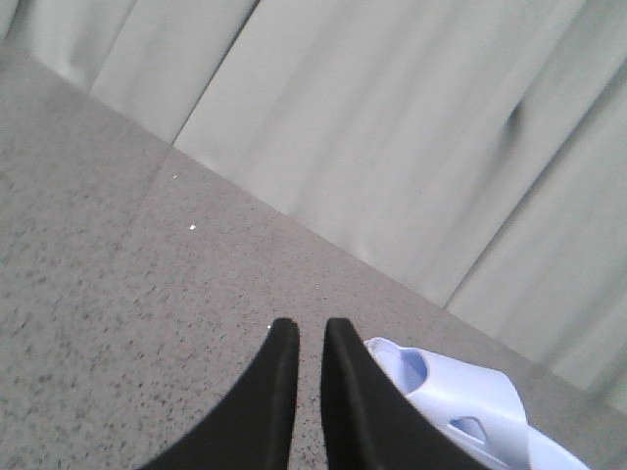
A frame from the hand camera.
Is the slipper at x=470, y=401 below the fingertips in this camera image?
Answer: yes
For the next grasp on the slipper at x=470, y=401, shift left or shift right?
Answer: right
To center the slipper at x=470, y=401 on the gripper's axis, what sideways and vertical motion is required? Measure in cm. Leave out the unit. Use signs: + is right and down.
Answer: 11.7, 17.9
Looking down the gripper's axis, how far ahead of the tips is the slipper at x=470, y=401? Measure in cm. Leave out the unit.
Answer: 18.5
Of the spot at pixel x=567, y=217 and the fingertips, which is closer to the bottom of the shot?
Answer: the fingertips
